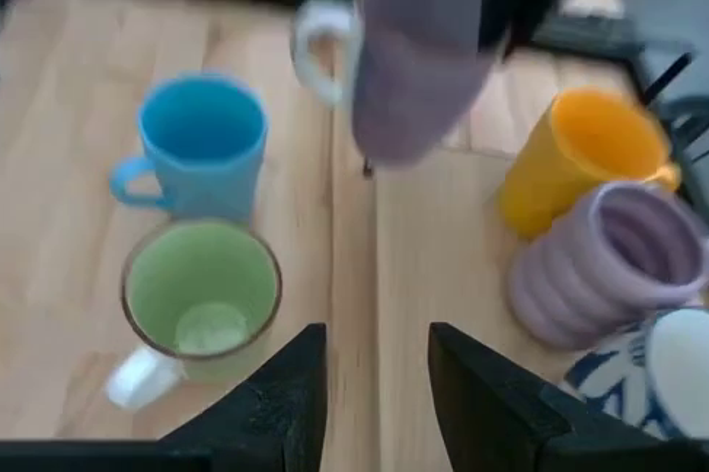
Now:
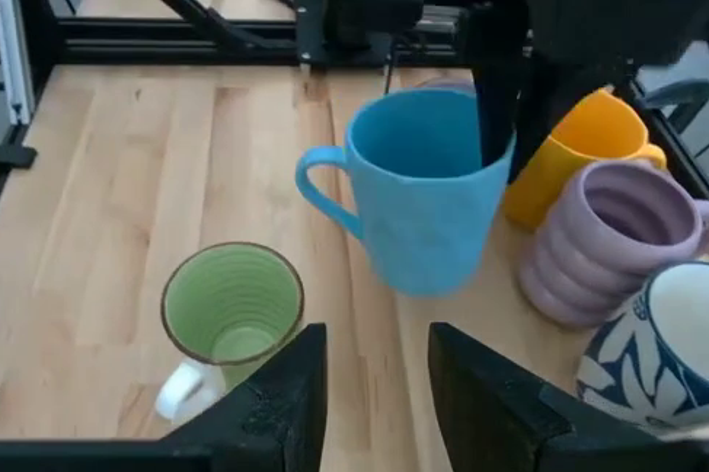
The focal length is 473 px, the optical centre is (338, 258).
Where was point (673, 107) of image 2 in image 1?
[686, 118]
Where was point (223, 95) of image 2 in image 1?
[217, 35]
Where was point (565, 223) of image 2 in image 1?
[569, 242]
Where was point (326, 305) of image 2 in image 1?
[305, 289]
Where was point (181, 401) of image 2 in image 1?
[137, 387]
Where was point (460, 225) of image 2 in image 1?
moved
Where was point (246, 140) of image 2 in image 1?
hidden
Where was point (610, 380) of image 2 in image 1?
hidden
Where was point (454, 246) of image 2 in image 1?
moved
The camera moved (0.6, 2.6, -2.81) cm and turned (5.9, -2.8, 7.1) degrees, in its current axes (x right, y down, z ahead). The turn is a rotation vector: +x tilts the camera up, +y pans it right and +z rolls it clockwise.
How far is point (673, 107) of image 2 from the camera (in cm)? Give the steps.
In image 1: (686, 118)
Lens distortion: small
Corrected for the turn = (686, 118) rotated by (-5.9, 2.8, -7.1) degrees = (694, 122)
Disparity in x = 694 - 673 = 21 px
Pixels from centre = 694 - 338 = 356 px
Depth = (focal length · move right - pixels from centre · move ahead) / disparity = (473 · 0.6 - 356 · (-2.81)) / 21 = (283.8 - (-1000.36)) / 21 = 1284.16 / 21 = 61.2 cm
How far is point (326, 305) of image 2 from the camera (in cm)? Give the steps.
In image 1: (305, 289)
Lens distortion: small
Corrected for the turn = (305, 289) rotated by (-5.9, 2.8, -7.1) degrees = (335, 341)
Disparity in y = 341 - 305 = 36 px
Pixels from centre = 341 - 258 = 83 px
Depth = (focal length · move down - pixels from centre · move ahead) / disparity = (473 · 2.6 - 83 · (-2.81)) / 36 = (1229.8 - (-233.23)) / 36 = 1463.03 / 36 = 40.6 cm
